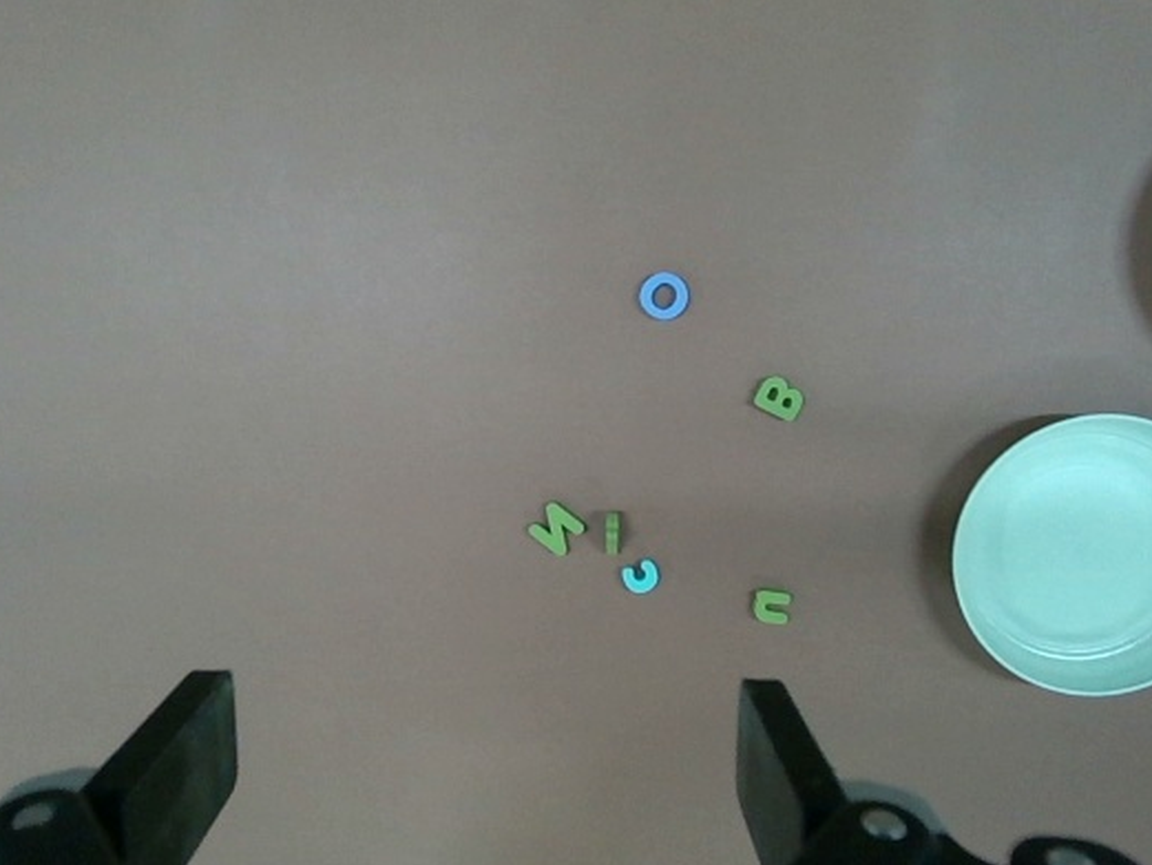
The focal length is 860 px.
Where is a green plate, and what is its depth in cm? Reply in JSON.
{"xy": [1097, 547], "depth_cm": 60.3}
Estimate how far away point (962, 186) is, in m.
0.592
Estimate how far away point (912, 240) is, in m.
0.597
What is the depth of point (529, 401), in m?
0.621
